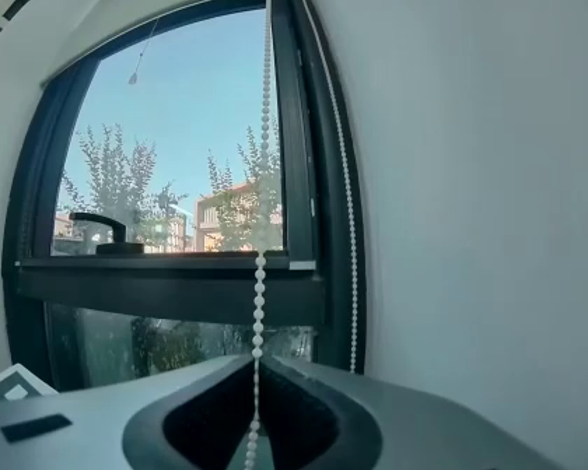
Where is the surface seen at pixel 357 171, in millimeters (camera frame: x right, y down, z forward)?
(72, -72, 236)

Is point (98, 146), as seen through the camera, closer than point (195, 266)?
No

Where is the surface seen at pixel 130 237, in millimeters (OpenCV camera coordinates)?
(-296, -1, 317)

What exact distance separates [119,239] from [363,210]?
402 millimetres

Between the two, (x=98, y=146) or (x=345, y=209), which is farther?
(x=98, y=146)

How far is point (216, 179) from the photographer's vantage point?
12.79 inches

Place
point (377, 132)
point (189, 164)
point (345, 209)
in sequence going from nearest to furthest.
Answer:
point (377, 132), point (345, 209), point (189, 164)

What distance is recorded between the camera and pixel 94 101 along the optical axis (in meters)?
0.34

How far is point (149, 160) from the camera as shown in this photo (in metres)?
0.33

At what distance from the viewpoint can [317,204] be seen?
276 mm

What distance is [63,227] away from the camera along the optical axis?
30.9 cm

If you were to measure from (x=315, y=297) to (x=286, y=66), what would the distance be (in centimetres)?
36.4

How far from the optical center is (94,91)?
0.34 m

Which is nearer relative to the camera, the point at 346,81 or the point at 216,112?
the point at 346,81

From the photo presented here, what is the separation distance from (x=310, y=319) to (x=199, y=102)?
41.0 centimetres

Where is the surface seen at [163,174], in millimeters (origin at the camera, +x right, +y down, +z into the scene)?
(-228, -114, 327)

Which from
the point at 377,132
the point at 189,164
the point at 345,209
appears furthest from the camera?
the point at 189,164

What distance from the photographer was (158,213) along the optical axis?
1.055 feet

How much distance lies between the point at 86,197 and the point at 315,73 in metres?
0.49

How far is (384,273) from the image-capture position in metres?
0.18

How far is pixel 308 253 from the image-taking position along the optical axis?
256mm

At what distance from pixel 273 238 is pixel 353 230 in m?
0.12

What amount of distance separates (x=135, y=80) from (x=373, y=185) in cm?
53.9
